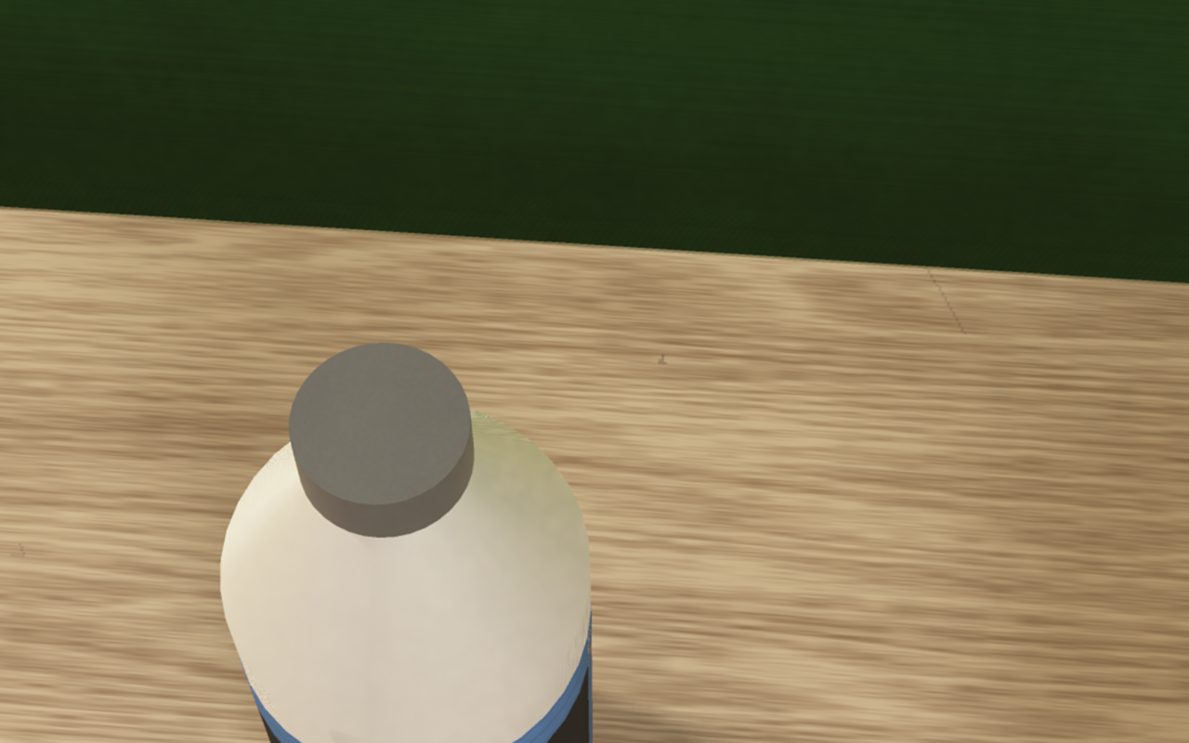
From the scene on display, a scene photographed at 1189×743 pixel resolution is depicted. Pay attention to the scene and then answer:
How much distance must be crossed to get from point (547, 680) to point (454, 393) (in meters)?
0.069

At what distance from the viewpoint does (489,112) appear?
90.2cm

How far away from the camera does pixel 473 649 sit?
1.376 ft

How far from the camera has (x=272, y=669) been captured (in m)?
0.428

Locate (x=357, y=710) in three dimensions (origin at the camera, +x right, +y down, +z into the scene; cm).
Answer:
(-4.2, 6.1, 42.3)

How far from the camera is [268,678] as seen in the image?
1.410 feet

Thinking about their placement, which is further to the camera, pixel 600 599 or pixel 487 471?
pixel 600 599

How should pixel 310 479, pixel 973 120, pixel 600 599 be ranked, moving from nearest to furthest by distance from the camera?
pixel 310 479 → pixel 600 599 → pixel 973 120

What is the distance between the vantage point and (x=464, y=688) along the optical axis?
0.423m

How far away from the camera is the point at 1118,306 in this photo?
0.622 metres

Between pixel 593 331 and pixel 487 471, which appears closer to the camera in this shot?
pixel 487 471

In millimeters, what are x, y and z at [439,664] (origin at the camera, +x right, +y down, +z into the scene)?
(-27, 52, 418)

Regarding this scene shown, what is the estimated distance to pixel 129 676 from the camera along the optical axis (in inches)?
22.59

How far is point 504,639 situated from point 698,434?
0.621ft

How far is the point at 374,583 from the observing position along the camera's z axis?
0.408 meters

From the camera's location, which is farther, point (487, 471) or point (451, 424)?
point (487, 471)

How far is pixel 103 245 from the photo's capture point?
631mm

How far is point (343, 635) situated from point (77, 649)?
0.183 m

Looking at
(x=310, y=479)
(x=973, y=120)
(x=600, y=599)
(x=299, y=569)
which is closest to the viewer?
(x=310, y=479)

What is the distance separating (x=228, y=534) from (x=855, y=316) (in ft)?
0.747

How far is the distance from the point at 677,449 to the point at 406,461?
22.1cm

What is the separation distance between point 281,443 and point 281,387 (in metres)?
0.016

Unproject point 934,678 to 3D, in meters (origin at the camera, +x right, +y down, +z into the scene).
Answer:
(0.082, 0.074, 0.573)
